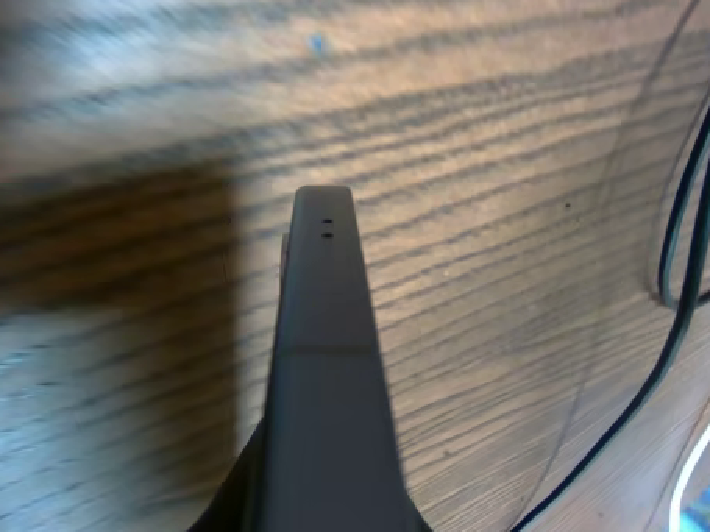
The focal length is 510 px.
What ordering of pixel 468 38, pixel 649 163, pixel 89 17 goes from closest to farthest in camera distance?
pixel 89 17 → pixel 468 38 → pixel 649 163

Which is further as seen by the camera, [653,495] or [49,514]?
[653,495]

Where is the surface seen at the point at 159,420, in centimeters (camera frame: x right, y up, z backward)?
(-4.3, -3.4, -10.8)

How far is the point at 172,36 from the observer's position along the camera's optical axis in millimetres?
78

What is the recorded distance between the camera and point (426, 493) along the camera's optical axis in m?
0.067

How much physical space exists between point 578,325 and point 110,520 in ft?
0.617

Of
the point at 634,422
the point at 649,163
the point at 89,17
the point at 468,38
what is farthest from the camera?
the point at 634,422

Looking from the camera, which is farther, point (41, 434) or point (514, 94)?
point (514, 94)

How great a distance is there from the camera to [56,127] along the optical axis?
7.3 centimetres

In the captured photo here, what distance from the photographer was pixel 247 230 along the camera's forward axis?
0.101m

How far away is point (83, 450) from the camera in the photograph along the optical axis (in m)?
0.099

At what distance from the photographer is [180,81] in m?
0.082

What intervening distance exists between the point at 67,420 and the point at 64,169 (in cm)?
5.0

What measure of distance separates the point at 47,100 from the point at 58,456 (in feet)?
0.224

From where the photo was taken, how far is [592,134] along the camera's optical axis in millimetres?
164

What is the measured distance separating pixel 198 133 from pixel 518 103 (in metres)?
0.088

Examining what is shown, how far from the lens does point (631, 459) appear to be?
14.95 inches

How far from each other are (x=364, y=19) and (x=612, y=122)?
0.108 m

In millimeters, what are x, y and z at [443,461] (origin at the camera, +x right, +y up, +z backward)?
(34, -75, -198)

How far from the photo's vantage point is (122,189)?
8.3cm

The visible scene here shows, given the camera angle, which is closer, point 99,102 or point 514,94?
point 99,102

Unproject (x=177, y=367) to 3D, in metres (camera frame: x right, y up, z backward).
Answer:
(-0.038, -0.021, -0.105)

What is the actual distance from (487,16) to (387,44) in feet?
0.096
